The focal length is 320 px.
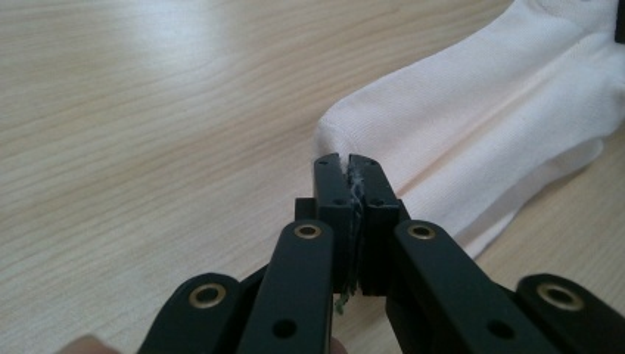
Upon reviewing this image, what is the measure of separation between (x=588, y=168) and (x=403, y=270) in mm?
197

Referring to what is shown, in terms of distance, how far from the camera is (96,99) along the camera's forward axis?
164mm

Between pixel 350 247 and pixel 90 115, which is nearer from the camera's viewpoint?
pixel 350 247

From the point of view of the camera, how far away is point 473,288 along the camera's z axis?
0.056m

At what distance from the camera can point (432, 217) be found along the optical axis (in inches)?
5.32

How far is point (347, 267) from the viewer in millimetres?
85

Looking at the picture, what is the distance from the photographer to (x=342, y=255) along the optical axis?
0.084 m

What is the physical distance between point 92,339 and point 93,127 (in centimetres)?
9.7

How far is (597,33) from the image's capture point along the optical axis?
0.183 metres

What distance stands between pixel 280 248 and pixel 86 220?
0.108 meters

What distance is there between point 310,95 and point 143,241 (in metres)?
0.116

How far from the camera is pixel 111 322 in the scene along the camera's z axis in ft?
0.379

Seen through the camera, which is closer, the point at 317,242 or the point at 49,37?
the point at 317,242

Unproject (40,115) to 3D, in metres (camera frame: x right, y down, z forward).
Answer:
(-0.132, -0.030, 0.154)

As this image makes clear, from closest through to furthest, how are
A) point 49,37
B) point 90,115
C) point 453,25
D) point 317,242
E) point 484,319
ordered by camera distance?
point 484,319
point 317,242
point 90,115
point 49,37
point 453,25

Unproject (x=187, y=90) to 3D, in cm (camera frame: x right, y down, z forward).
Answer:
(-6.9, -4.8, 17.6)

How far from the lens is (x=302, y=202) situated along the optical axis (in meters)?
0.097
